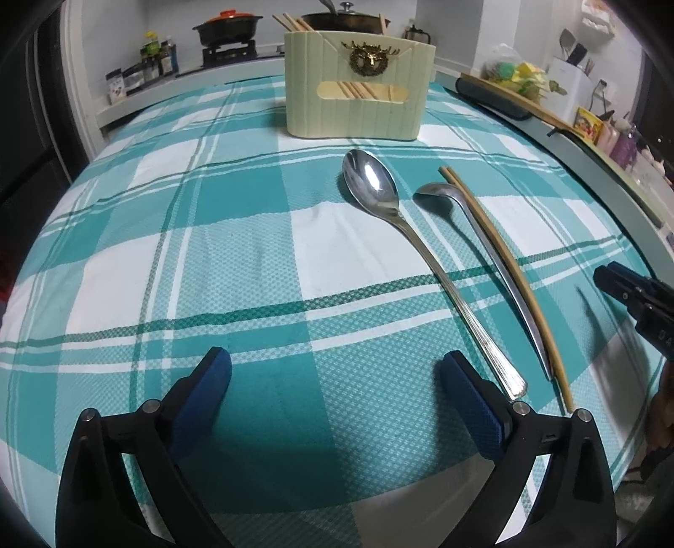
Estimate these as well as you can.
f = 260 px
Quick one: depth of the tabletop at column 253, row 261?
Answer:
approx. 14 cm
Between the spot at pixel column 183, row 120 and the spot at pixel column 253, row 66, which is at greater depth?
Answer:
the spot at pixel column 253, row 66
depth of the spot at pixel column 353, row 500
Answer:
approx. 7 cm
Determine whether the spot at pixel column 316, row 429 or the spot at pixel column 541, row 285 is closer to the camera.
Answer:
the spot at pixel column 316, row 429
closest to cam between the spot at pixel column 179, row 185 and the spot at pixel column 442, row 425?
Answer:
the spot at pixel column 442, row 425
